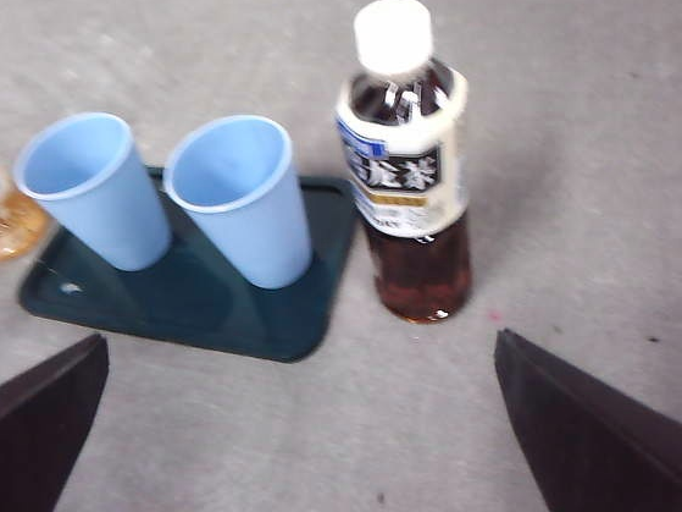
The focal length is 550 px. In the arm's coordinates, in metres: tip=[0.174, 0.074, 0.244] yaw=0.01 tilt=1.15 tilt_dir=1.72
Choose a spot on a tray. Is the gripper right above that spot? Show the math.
Tray: pixel (188, 292)
Where the gripper would land: below the image
Gap right in the image ≈ -0.153 m
Gap up in the image ≈ 0.185 m
Image right, in the arm's axes = (cos(yaw), sin(yaw)) = (cos(0.01), sin(0.01)) = (1.000, 0.010)
Image up, in the arm's axes = (-sin(yaw), cos(yaw)) = (-0.010, 1.000)
Move = gap right × image right + gap up × image up = -0.153 × (1.000, 0.010) + 0.185 × (-0.010, 1.000) = (-0.155, 0.183) m
Goal = tip + move = (0.174, 0.074) + (-0.155, 0.183) = (0.019, 0.257) m
Length of the move = √((-0.155)² + 0.183²) = 0.240 m
Lined up (within 0.02 m)? 0.240 ≥ 0.02, so no
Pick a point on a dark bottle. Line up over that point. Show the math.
Dark bottle: pixel (408, 158)
Where the gripper would land: below the image
Gap right in the image ≈ 0.029 m
Gap up in the image ≈ 0.126 m
Image right, in the arm's axes = (cos(yaw), sin(yaw)) = (cos(0.01), sin(0.01)) = (1.000, 0.010)
Image up, in the arm's axes = (-sin(yaw), cos(yaw)) = (-0.010, 1.000)
Move = gap right × image right + gap up × image up = 0.029 × (1.000, 0.010) + 0.126 × (-0.010, 1.000) = (0.028, 0.126) m
Goal = tip + move = (0.174, 0.074) + (0.028, 0.126) = (0.202, 0.200) m
Length of the move = √(0.028² + 0.126²) = 0.129 m
Lined up to begin with (within 0.02 m)? 0.129 ≥ 0.02, so no
